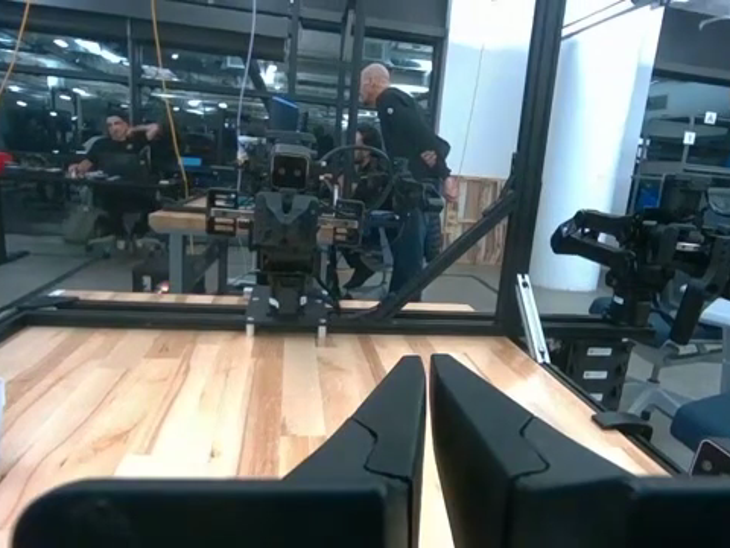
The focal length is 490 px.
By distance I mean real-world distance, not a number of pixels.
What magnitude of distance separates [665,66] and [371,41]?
283.6 centimetres

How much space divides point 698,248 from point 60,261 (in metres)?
4.562

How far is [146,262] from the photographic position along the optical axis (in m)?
2.542

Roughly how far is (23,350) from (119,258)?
3.905 meters

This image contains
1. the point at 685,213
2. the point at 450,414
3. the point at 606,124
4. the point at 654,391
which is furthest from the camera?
the point at 606,124

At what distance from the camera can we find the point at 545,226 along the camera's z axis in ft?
14.588

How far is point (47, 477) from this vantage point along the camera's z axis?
1.291 feet

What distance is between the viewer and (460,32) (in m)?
4.486

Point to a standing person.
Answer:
(397,130)

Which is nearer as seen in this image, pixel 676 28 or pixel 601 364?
pixel 601 364

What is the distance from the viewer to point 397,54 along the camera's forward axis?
4.707 meters

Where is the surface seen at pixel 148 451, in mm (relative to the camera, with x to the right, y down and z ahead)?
(-190, 156, 436)

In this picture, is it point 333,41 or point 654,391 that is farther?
point 333,41

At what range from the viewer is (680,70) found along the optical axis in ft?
14.959

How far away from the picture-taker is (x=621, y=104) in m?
4.044

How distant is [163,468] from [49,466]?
0.089 m

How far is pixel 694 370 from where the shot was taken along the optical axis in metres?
2.500

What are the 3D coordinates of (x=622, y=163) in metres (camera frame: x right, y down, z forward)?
(2.268, -0.968, 4.228)
